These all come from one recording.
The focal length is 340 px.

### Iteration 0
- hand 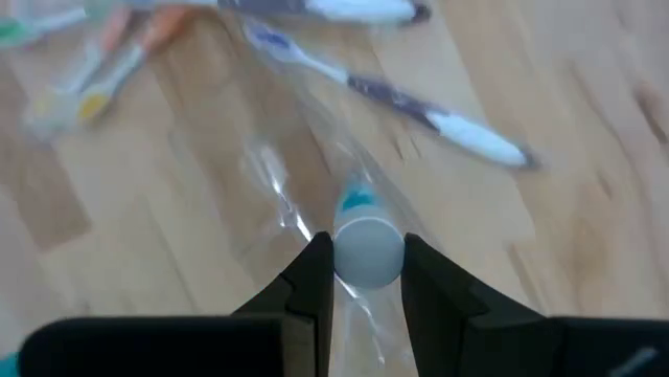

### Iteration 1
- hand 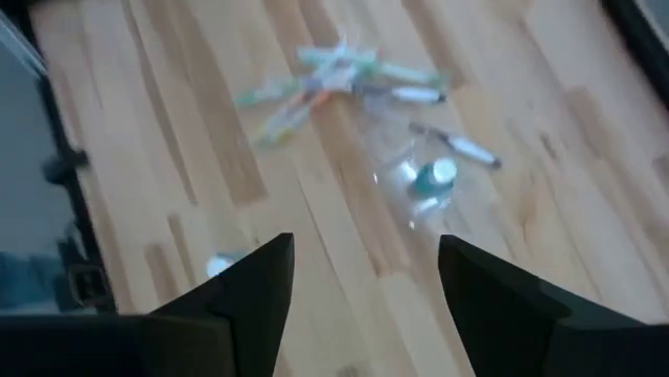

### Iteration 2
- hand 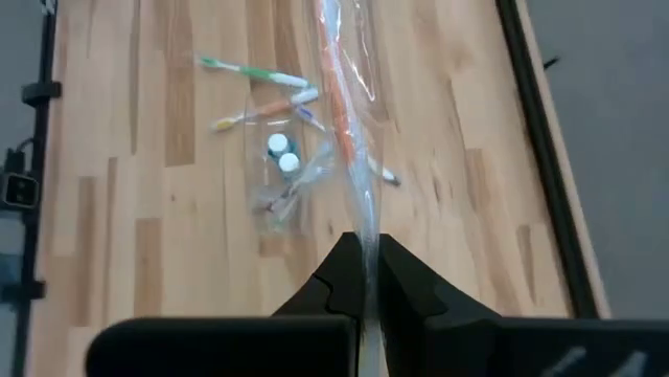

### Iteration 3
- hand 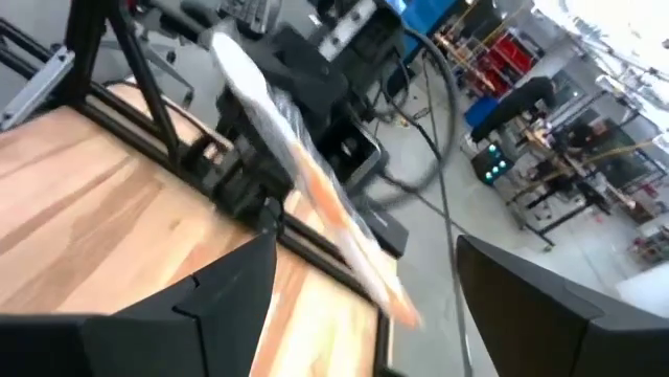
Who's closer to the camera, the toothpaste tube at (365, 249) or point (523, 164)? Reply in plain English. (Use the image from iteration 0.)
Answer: Measured from the camera, the closer of the toothpaste tube at (365, 249) and point (523, 164) is the toothpaste tube at (365, 249).
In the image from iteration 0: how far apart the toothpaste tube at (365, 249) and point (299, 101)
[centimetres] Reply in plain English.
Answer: The vector from the toothpaste tube at (365, 249) to point (299, 101) has a length of 12.9 cm.
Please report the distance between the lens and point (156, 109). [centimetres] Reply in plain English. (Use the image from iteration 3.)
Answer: Point (156, 109) appears at a camera distance of 56.7 cm.
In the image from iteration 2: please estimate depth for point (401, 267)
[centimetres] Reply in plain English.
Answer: Seen from the camera, point (401, 267) lies at a depth of 8.0 cm.
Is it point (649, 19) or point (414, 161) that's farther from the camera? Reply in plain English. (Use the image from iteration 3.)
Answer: Between point (649, 19) and point (414, 161), the more distant from the lens is point (649, 19).
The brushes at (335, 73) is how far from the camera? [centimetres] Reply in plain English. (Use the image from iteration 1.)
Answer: From the lens, the brushes at (335, 73) is about 43.0 cm away.
